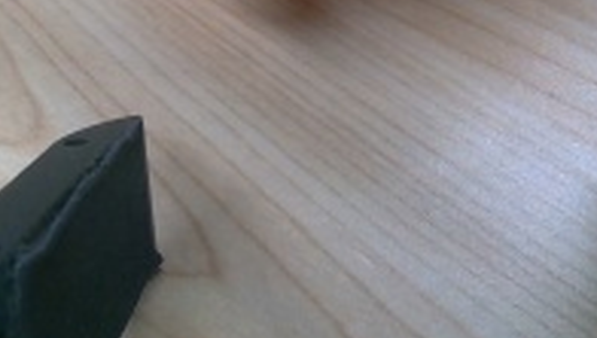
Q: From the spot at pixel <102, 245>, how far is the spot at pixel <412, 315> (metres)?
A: 0.049
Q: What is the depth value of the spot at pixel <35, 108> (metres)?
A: 0.121
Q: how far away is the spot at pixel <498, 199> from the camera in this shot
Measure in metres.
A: 0.109
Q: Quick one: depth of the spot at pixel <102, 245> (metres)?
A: 0.077
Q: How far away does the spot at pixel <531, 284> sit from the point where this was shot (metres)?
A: 0.103
